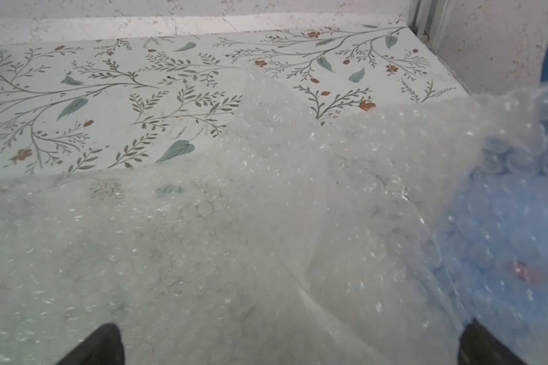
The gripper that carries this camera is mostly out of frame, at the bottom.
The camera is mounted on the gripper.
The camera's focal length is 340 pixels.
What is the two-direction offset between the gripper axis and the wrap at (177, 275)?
left 6.8cm, then down 6.0cm

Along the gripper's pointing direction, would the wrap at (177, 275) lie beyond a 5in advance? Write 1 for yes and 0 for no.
0

